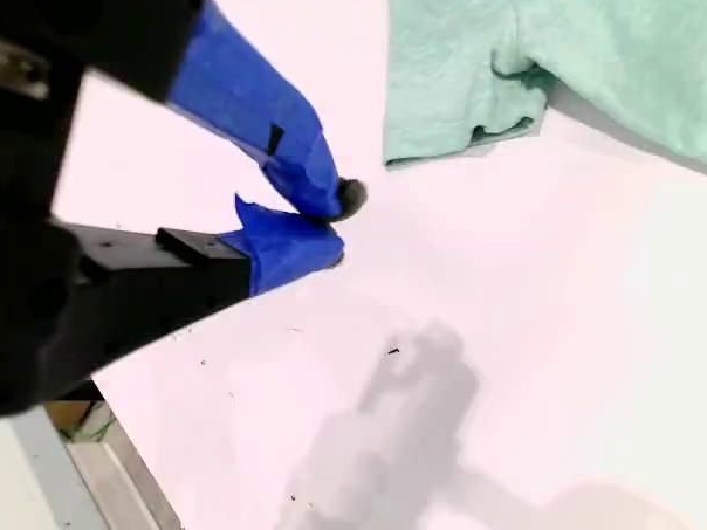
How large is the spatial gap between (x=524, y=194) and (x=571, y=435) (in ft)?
0.298

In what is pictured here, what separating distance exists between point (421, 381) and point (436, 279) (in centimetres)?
4.4

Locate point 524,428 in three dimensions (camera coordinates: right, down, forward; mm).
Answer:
(55, 57, 160)

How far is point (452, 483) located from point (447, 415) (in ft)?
0.077

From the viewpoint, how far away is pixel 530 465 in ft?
0.515

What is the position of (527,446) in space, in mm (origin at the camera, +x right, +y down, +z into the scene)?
(55, 63, 159)

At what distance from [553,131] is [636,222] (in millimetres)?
51

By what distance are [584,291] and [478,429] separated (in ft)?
0.202

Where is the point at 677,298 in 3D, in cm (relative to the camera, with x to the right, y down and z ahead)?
(9.3, 1.1, 14.4)

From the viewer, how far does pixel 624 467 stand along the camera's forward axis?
0.142 metres

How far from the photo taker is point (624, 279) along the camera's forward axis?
0.153m

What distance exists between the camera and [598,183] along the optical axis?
167 mm

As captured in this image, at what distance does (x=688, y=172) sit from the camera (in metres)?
0.152

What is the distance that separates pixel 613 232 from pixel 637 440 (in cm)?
6.8

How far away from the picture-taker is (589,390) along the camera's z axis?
151mm

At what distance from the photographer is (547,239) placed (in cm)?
17.2

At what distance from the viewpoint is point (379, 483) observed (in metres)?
0.189

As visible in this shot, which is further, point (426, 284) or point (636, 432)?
point (426, 284)

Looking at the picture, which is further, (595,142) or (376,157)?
(376,157)

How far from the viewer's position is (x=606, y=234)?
0.160 meters
